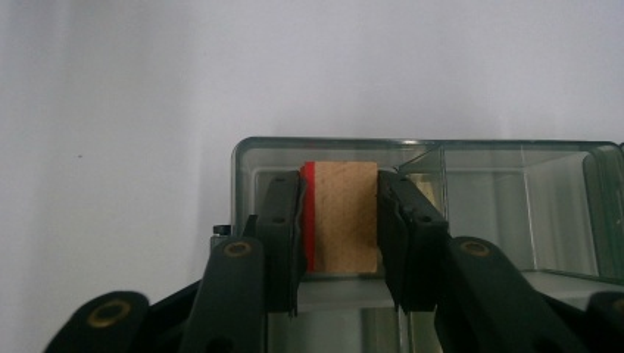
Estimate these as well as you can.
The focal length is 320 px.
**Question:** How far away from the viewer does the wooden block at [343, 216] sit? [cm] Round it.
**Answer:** approx. 9 centimetres

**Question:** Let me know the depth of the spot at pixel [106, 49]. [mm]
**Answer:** approx. 136 millimetres

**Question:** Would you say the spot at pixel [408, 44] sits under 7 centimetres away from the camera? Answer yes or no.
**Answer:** no

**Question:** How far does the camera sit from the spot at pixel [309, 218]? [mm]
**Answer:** approx. 87 millimetres

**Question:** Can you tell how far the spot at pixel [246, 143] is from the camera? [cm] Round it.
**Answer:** approx. 10 centimetres

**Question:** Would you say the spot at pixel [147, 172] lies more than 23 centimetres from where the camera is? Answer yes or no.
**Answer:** no

